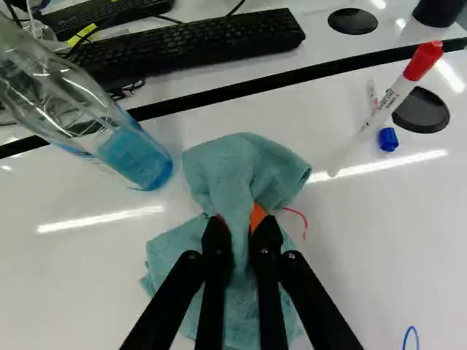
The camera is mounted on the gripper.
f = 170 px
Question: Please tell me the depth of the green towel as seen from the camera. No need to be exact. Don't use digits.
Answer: Fourteen centimetres.

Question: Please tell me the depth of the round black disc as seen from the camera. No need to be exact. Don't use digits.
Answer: Twenty-four centimetres.

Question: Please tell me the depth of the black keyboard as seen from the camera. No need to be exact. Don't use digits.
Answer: Thirty centimetres.

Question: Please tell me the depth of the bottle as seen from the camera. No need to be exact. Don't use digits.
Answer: Eighteen centimetres.

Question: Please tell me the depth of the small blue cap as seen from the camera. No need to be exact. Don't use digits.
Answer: Twenty-one centimetres.

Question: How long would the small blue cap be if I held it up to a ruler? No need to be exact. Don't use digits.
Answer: Three centimetres.

